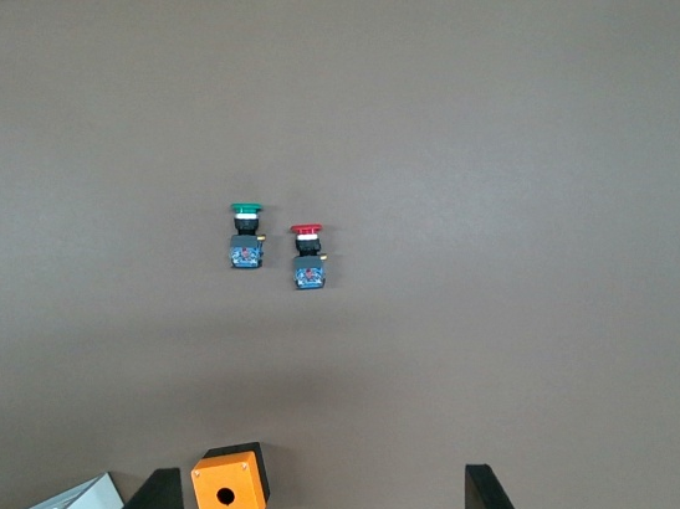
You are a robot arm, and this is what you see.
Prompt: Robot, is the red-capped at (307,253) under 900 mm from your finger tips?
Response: Yes

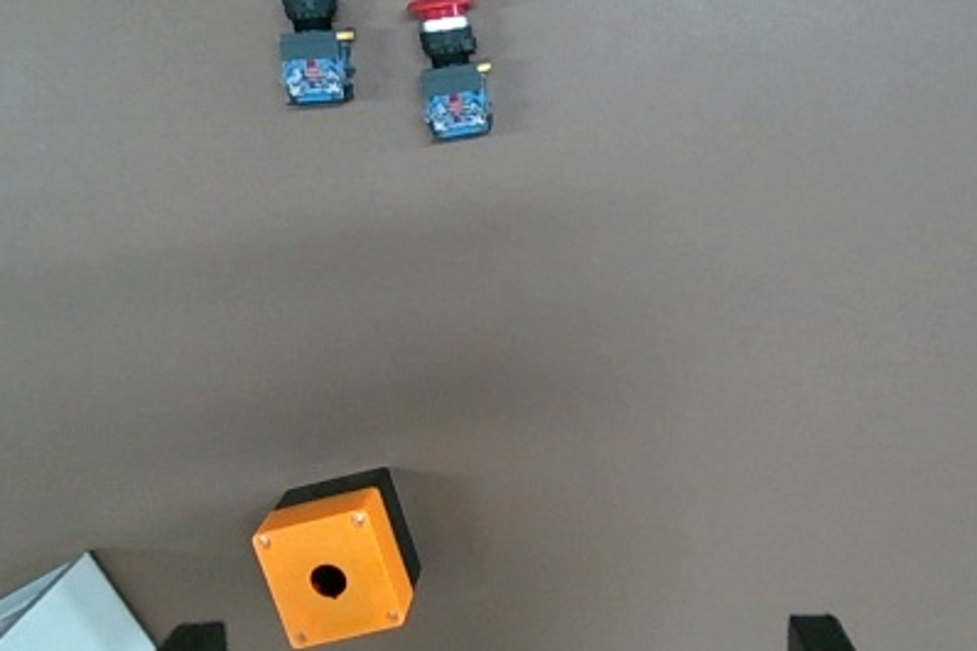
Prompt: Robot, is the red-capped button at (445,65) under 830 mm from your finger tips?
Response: Yes

